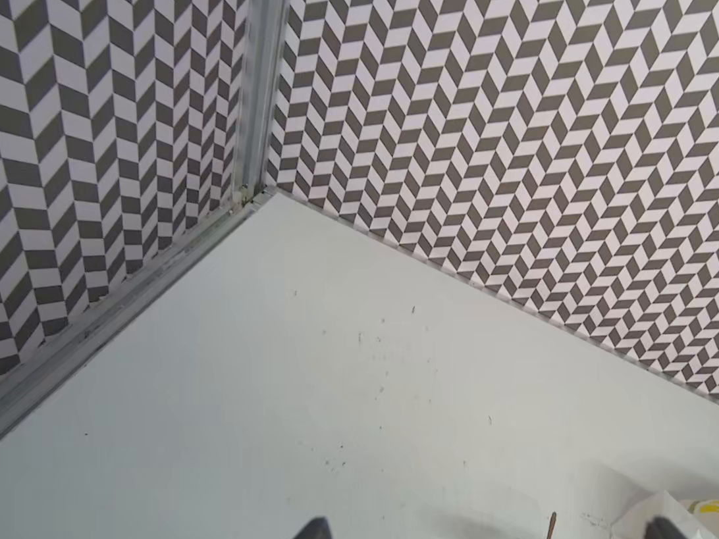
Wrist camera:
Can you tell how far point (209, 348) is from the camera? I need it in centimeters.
48.1

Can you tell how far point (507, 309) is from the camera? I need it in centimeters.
64.8

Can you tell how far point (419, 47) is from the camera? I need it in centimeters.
52.9

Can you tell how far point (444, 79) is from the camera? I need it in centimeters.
53.7

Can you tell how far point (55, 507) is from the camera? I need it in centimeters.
37.1

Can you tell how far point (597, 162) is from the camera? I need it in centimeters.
51.6

